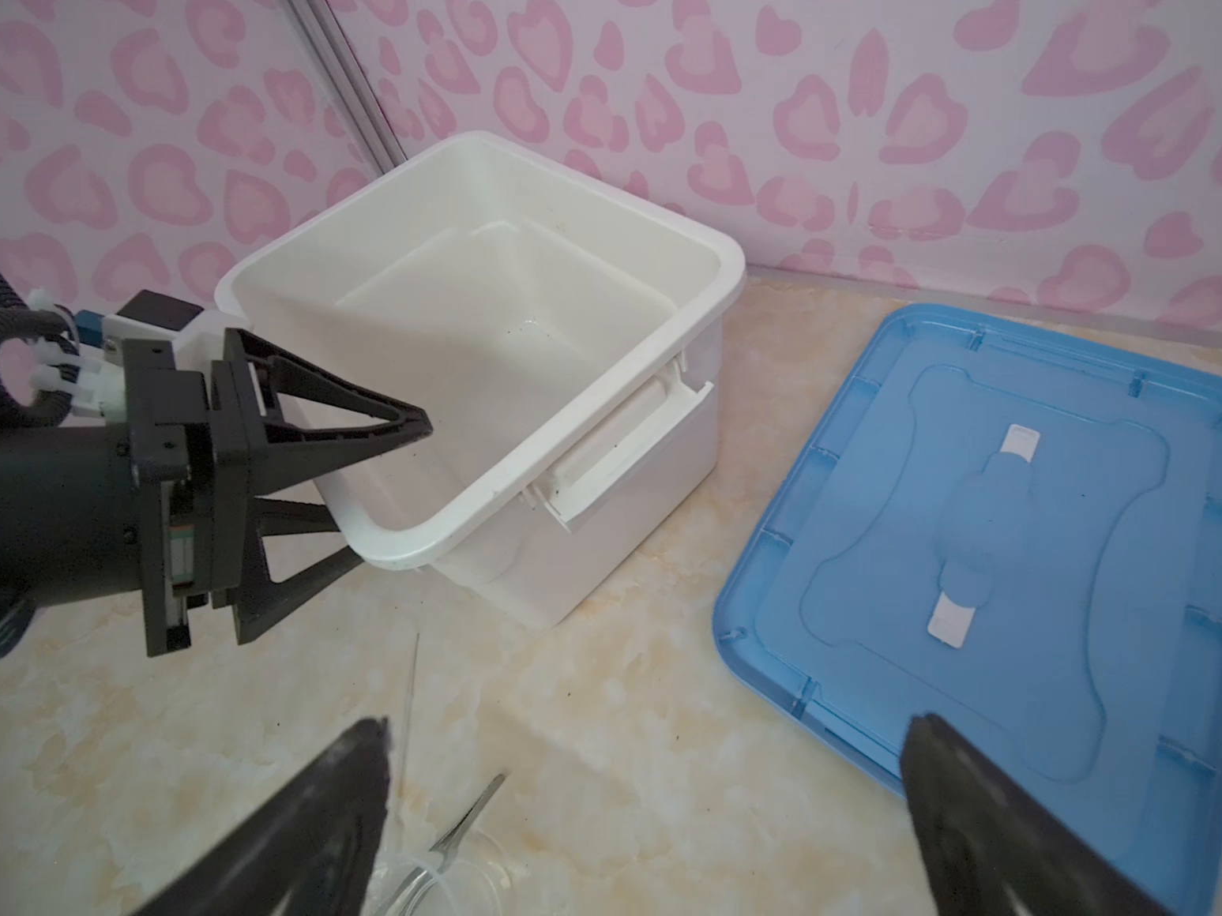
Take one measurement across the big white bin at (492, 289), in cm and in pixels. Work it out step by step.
Physical span ≈ 33.2 cm
Opposite edges: (404, 164), (635, 546)
Apparent span = sqrt((635 - 404)^2 + (546 - 164)^2) = 446 px
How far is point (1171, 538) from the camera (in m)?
0.316
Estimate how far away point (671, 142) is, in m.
0.519
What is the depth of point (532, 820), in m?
0.305
